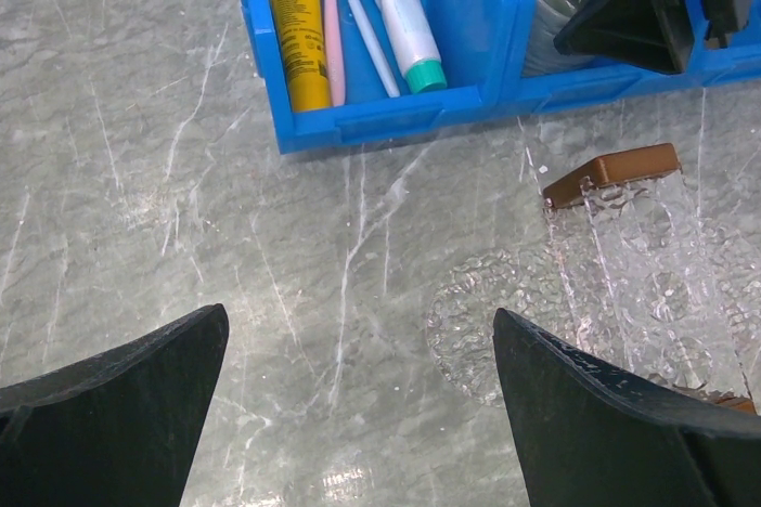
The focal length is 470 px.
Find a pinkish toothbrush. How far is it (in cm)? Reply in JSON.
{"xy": [338, 69], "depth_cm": 35.4}
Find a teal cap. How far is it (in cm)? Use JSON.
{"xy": [424, 78], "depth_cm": 33.9}
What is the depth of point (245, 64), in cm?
36.0
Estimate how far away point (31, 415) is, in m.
0.067
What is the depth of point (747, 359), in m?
0.377
